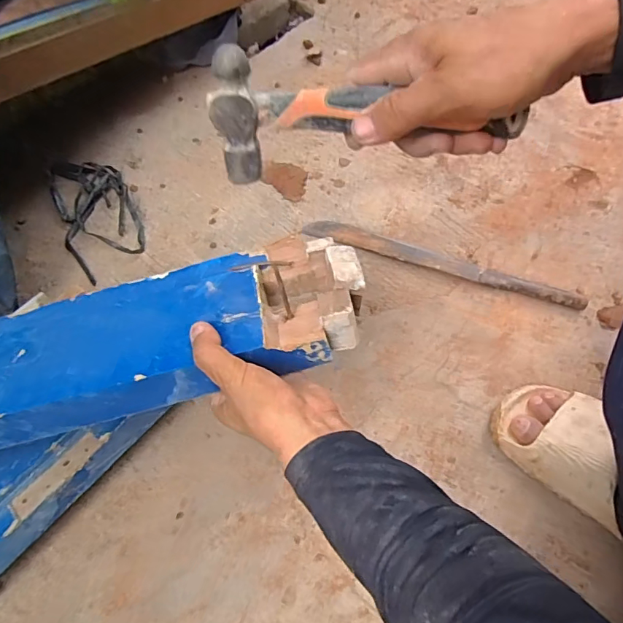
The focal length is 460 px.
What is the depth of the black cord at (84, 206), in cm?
74.7
